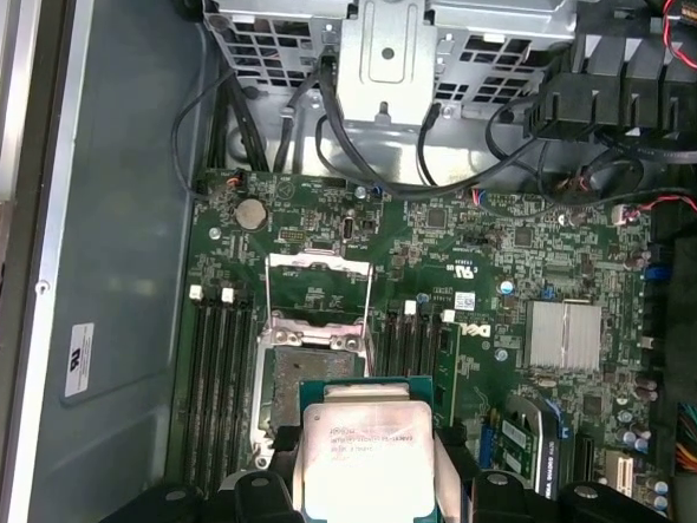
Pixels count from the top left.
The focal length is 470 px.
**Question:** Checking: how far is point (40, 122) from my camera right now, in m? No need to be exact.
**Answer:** 0.16 metres from the camera.

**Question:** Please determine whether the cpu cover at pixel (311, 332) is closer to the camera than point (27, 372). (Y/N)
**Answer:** N.

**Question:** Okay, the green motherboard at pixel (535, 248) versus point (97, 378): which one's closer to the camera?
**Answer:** Point (97, 378) is closest.

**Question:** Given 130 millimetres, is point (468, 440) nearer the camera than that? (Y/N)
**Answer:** N.

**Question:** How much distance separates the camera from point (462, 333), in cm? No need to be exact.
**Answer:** About 31 centimetres.

